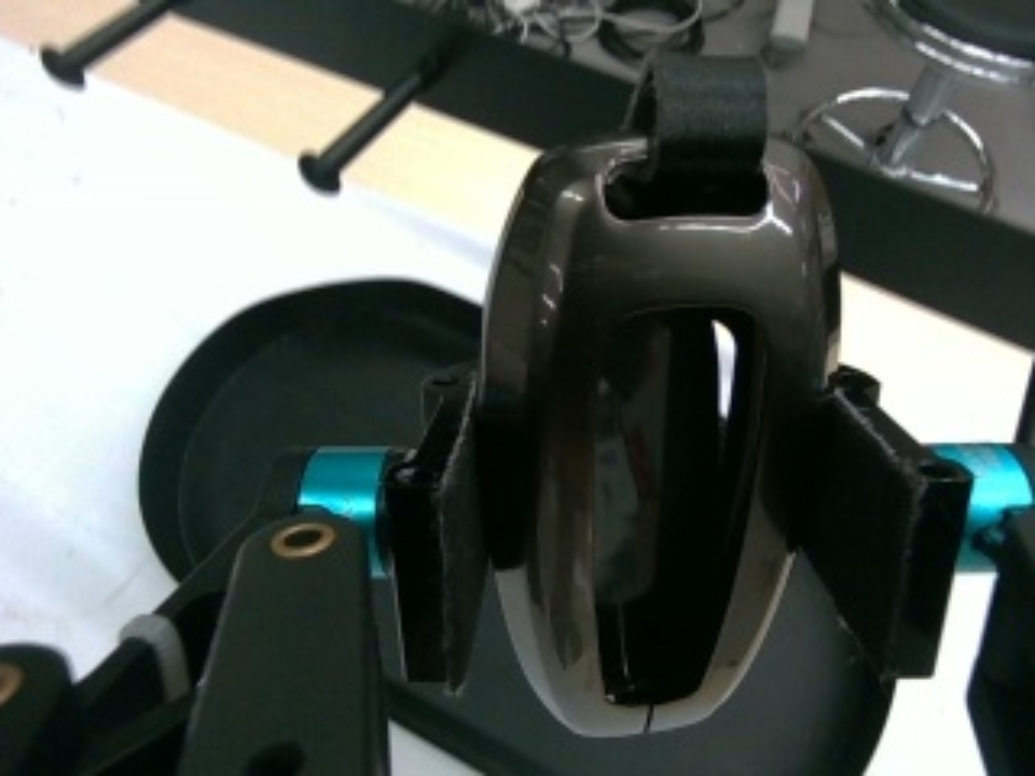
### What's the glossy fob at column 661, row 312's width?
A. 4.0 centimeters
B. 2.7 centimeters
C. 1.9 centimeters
A

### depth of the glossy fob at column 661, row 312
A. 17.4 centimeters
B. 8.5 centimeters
B

